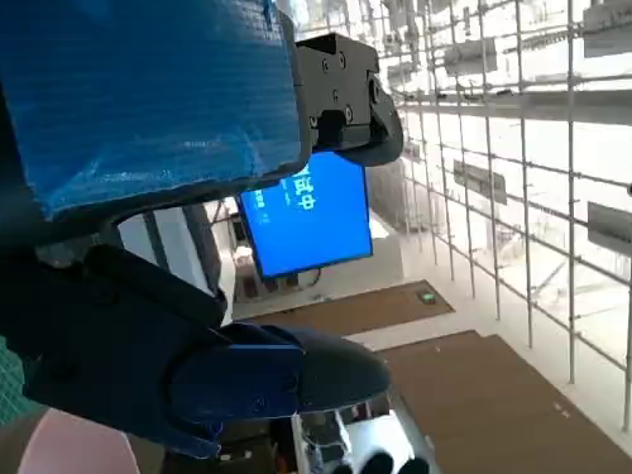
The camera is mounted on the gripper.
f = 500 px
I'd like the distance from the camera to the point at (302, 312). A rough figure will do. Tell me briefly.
4.8 m, roughly.
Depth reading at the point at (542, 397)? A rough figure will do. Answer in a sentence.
It's about 3.0 m away.
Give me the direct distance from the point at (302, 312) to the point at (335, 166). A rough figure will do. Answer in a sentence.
I get 3.6 m.
